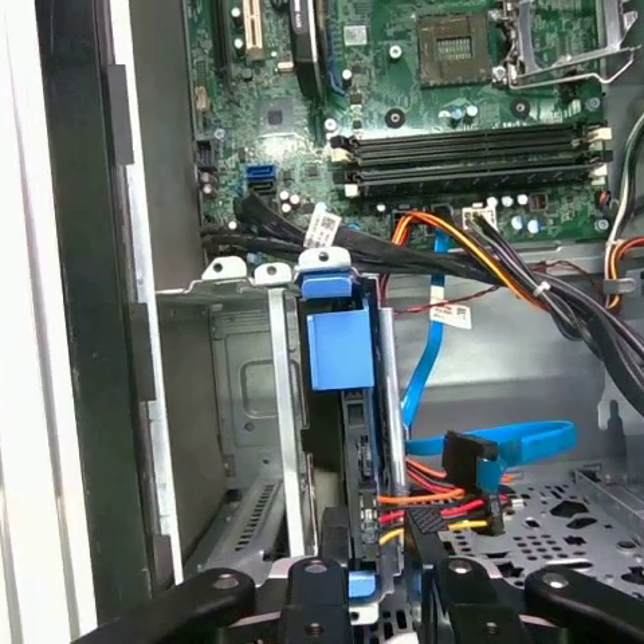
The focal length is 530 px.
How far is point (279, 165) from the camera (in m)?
0.319
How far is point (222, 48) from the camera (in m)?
0.312
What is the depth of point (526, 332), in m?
0.340
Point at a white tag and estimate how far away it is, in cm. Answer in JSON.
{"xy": [447, 314], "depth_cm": 27.6}
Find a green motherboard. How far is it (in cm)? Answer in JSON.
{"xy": [403, 93], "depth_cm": 31.7}
